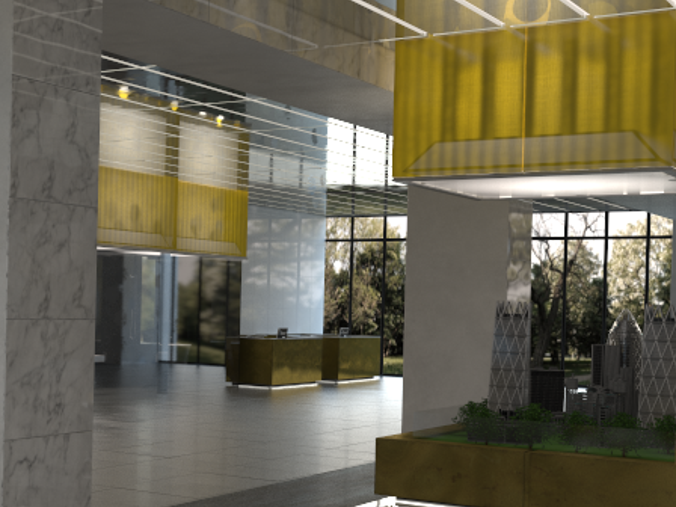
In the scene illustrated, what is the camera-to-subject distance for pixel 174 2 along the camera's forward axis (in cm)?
1288

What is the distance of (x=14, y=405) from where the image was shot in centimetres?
1039

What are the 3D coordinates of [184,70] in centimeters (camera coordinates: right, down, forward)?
(-178, -224, 1614)

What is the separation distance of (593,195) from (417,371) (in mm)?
4904

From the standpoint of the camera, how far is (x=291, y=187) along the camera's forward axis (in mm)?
38994

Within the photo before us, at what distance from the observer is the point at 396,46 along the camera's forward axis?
694 inches

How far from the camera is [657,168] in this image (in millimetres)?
16502

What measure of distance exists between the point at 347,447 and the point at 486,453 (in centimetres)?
737

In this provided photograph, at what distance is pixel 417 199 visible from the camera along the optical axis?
77.7 ft

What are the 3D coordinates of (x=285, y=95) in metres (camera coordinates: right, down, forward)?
(-0.69, -2.14, 18.38)

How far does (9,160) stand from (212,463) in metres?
11.2

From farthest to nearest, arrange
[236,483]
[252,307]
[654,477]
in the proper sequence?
[252,307] → [236,483] → [654,477]

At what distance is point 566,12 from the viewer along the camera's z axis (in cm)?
1639

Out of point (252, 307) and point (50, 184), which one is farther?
point (252, 307)

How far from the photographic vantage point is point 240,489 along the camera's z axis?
18.1 m

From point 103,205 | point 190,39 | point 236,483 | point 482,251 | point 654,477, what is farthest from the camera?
point 103,205

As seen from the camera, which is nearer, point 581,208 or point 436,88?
point 436,88

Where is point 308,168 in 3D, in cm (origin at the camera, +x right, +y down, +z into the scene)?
(-73, -209, 3346)

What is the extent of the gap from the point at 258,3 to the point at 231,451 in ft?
33.1

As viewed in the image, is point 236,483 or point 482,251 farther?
point 482,251

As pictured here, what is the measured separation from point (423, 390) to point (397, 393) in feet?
57.5

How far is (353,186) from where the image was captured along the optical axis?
3861cm

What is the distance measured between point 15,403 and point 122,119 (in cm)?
1438
